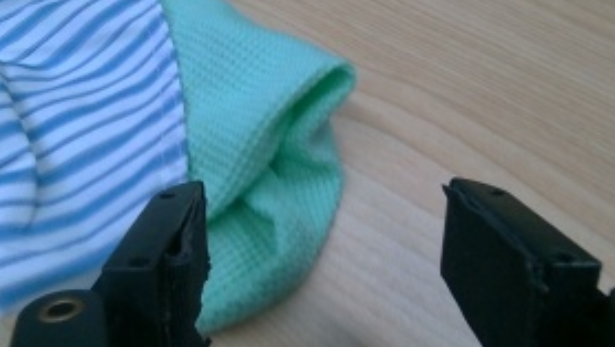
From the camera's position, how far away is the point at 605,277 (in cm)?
14.7

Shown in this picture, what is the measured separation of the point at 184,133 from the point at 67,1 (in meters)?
0.07

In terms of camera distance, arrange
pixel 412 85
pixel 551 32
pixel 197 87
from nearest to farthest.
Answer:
pixel 197 87 → pixel 412 85 → pixel 551 32

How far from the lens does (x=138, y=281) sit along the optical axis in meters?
0.07

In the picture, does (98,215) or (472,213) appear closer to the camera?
(472,213)

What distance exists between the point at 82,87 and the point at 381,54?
0.366ft

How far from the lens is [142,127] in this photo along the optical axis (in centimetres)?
14.0

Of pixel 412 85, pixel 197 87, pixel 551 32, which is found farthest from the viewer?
pixel 551 32

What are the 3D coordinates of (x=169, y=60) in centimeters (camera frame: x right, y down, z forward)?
(-4.4, -3.5, 15.0)

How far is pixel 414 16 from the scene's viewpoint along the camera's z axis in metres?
0.21

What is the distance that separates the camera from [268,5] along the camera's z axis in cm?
20.6

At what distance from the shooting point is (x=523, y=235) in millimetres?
75

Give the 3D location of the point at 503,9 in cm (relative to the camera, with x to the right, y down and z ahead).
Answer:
(8.4, -7.0, 21.1)

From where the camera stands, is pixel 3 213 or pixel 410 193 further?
pixel 410 193

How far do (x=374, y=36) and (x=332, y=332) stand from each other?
12.1cm

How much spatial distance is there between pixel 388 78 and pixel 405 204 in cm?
5.5

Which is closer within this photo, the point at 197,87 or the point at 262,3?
the point at 197,87

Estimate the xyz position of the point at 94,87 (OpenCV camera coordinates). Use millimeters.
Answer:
(-66, -27, 145)

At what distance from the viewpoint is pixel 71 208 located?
11.5cm

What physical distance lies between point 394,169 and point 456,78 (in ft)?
0.17

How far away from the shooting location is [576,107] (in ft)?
0.60

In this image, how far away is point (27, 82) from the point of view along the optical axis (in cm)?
14.0

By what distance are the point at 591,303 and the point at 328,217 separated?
8.7 centimetres
